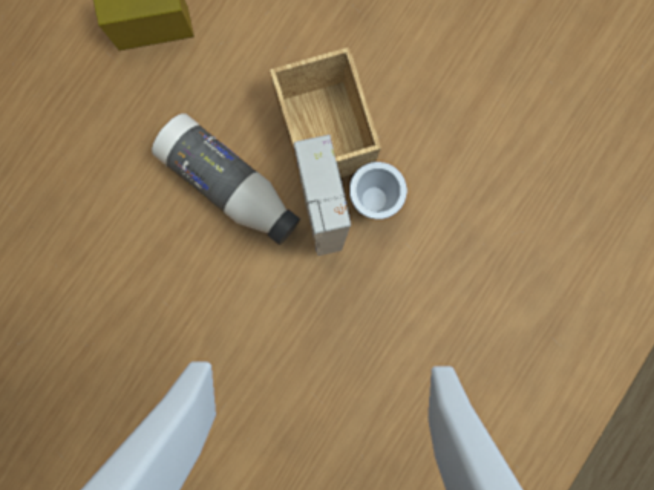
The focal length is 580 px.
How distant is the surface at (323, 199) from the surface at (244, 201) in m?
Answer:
0.15
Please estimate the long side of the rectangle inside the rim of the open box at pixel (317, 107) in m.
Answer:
0.08
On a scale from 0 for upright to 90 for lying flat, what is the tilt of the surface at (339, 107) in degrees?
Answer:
90
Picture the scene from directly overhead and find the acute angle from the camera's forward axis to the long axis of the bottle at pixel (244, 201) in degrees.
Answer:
54
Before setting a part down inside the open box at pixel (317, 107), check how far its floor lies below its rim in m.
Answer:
0.06
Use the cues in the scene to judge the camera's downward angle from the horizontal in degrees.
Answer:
84
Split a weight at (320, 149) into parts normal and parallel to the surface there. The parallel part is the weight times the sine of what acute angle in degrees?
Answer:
0
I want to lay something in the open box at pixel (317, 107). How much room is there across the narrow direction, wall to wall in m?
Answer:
0.06
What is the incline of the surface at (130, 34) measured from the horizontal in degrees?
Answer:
90
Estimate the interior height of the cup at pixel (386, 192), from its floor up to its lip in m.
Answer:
0.04
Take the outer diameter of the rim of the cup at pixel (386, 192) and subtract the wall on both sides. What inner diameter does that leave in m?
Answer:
0.04
